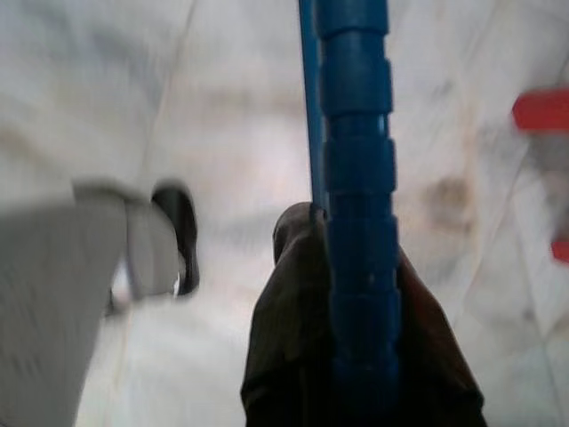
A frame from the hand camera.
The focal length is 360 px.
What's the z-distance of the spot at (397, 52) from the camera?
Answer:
61.5 centimetres
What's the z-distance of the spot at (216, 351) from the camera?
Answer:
64.7 centimetres
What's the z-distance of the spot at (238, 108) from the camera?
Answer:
59.0 centimetres
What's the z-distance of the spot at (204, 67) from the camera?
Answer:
57.4 centimetres
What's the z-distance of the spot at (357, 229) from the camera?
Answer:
5.9 centimetres
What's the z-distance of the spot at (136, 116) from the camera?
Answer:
57.1 centimetres
